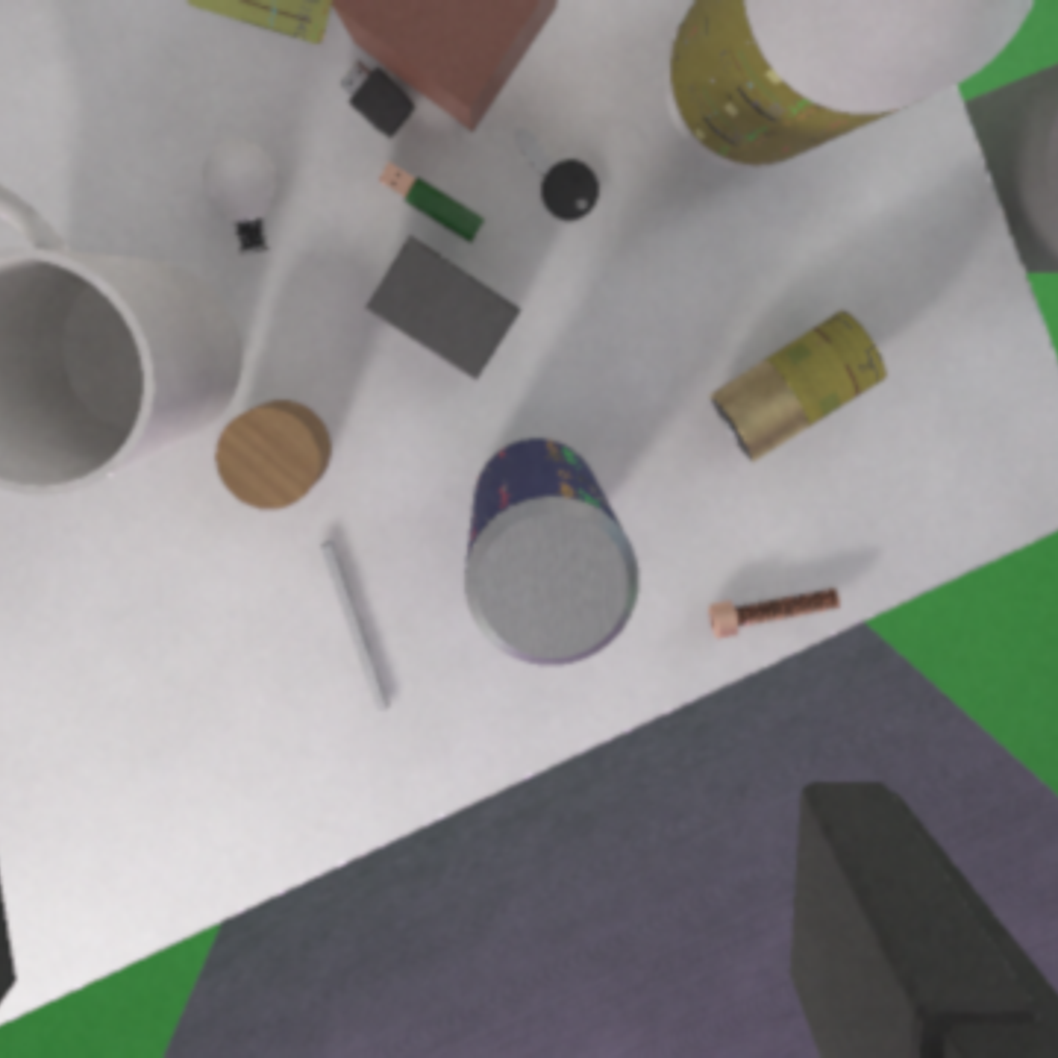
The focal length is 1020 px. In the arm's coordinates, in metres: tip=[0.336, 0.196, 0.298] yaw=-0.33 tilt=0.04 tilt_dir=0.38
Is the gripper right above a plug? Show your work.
Plug: at (433, 204)
Spot straight below the gripper: (471, 440)
Error right in the picture ≈ -0.012 m
Error up in the picture ≈ 0.094 m
Picture right, in the arm's axes = (cos(yaw), sin(yaw)) = (cos(-0.33), sin(-0.33)) = (0.946, -0.324)
Picture up, in the arm's axes = (-sin(yaw), cos(yaw)) = (0.324, 0.946)
Move = error right × picture right + error up × picture up = -0.012 × (0.946, -0.324) + 0.094 × (0.324, 0.946) = (0.019, 0.093) m
Goal = tip + move = (0.336, 0.196) + (0.019, 0.093) = (0.355, 0.289) m
Length of the move = √(0.019² + 0.093²) = 0.095 m
Lined up (within 0.02 m)? 0.095 ≥ 0.02, so no
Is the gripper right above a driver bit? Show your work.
Driver bit: at (354, 624)
Spot straight below the gripper: (471, 440)
Error right in the picture ≈ -0.052 m
Error up in the picture ≈ -0.078 m
Picture right, in the arm's axes = (cos(yaw), sin(yaw)) = (cos(-0.33), sin(-0.33)) = (0.946, -0.324)
Picture up, in the arm's axes = (-sin(yaw), cos(yaw)) = (0.324, 0.946)
Move = error right × picture right + error up × picture up = -0.052 × (0.946, -0.324) + (-0.078) × (0.324, 0.946) = (-0.074, -0.057) m
Goal = tip + move = (0.336, 0.196) + (-0.074, -0.057) = (0.262, 0.139) m
Length of the move = √((-0.074)² + (-0.057)²) = 0.093 m
Lined up (within 0.02 m)? 0.093 ≥ 0.02, so no
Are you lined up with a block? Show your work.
Block: at (442, 307)
Spot straight below the gripper: (471, 440)
Error right in the picture ≈ -0.008 m
Error up in the picture ≈ 0.055 m
Picture right, in the arm's axes = (cos(yaw), sin(yaw)) = (cos(-0.33), sin(-0.33)) = (0.946, -0.324)
Picture up, in the arm's axes = (-sin(yaw), cos(yaw)) = (0.324, 0.946)
Move = error right × picture right + error up × picture up = -0.008 × (0.946, -0.324) + 0.055 × (0.324, 0.946) = (0.010, 0.055) m
Goal = tip + move = (0.336, 0.196) + (0.010, 0.055) = (0.346, 0.251) m
Length of the move = √(0.010² + 0.055²) = 0.056 m
Lined up (within 0.02 m)? 0.056 ≥ 0.02, so no
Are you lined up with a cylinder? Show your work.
Cylinder: at (274, 454)
Spot straight below the gripper: (471, 440)
Error right in the picture ≈ -0.075 m
Error up in the picture ≈ 0.001 m
Picture right, in the arm's axes = (cos(yaw), sin(yaw)) = (cos(-0.33), sin(-0.33)) = (0.946, -0.324)
Picture up, in the arm's axes = (-sin(yaw), cos(yaw)) = (0.324, 0.946)
Move = error right × picture right + error up × picture up = -0.075 × (0.946, -0.324) + 0.001 × (0.324, 0.946) = (-0.071, 0.025) m
Goal = tip + move = (0.336, 0.196) + (-0.071, 0.025) = (0.265, 0.221) m
Length of the move = √((-0.071)² + 0.025²) = 0.075 m
Lined up (within 0.02 m)? 0.075 ≥ 0.02, so no
